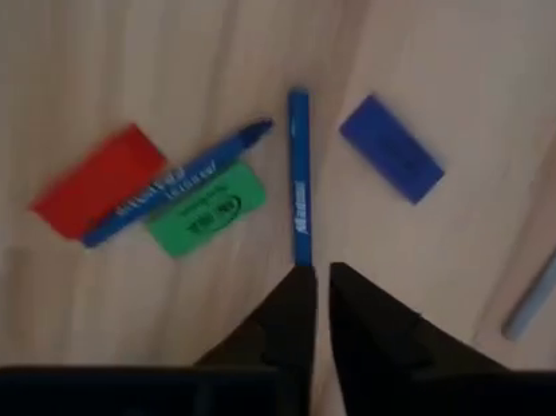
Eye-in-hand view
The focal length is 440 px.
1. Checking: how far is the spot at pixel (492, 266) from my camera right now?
approx. 0.227 metres
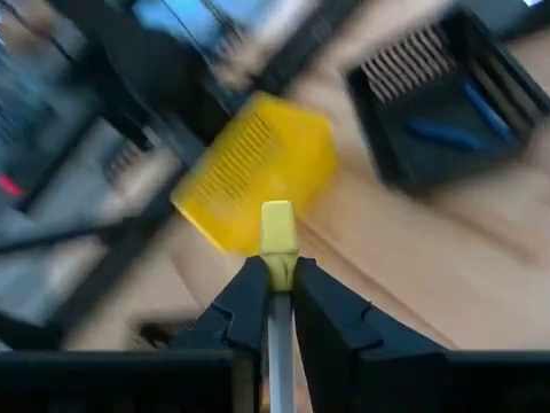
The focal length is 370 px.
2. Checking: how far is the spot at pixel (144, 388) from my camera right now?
approx. 0.035 metres
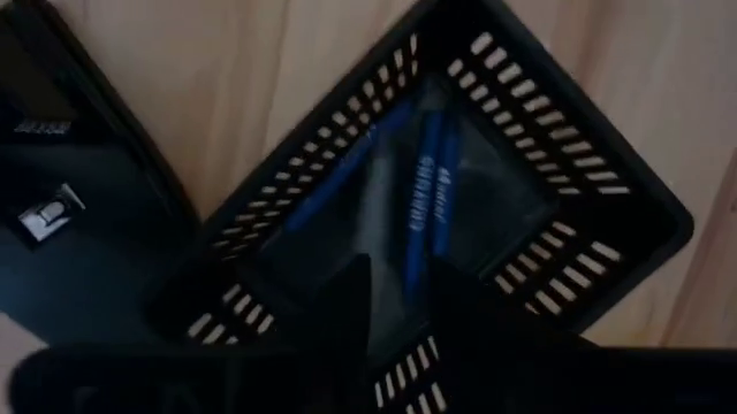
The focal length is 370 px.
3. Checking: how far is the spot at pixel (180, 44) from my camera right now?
approx. 0.163 metres
